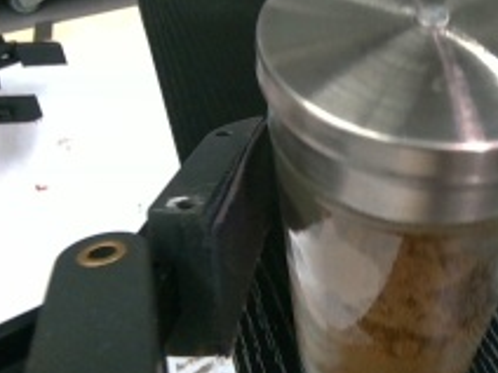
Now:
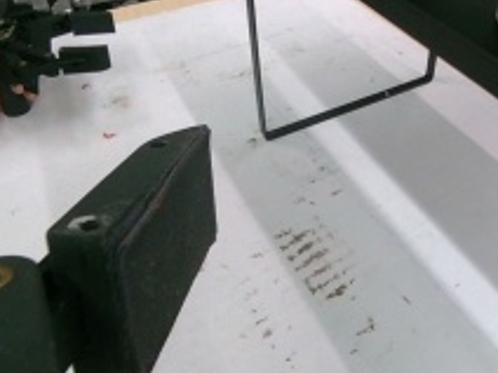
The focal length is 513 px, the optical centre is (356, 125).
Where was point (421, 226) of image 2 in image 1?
hidden
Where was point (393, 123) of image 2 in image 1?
hidden
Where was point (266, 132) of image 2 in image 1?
hidden
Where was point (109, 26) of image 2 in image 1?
[59, 57]
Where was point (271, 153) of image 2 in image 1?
hidden
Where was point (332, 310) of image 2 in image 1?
out of view
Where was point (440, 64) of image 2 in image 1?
hidden
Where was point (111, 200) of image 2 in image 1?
on the gripper
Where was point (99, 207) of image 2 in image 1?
on the gripper
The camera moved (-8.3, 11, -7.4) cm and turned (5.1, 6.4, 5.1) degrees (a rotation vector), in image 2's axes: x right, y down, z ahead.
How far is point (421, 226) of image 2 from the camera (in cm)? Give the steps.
Same point in image 1: hidden, so can't triangulate
Estimated depth ≈ 40.3 cm
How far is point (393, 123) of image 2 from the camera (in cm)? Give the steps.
Same point in image 1: hidden, so can't triangulate
Estimated depth ≈ 50.4 cm
